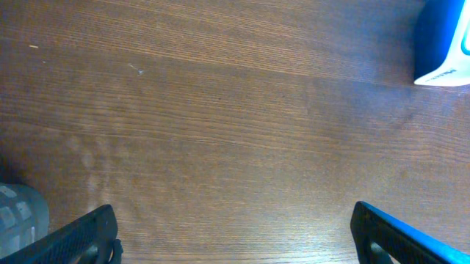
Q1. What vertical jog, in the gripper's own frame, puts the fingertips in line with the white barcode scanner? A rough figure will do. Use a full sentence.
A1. Measured in the wrist cam image, the white barcode scanner's vertical distance from the end effector's aim line is 6cm up.

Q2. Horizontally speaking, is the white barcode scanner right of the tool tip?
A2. Yes

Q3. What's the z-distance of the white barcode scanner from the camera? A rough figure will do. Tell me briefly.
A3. The white barcode scanner sits 30cm from the camera.

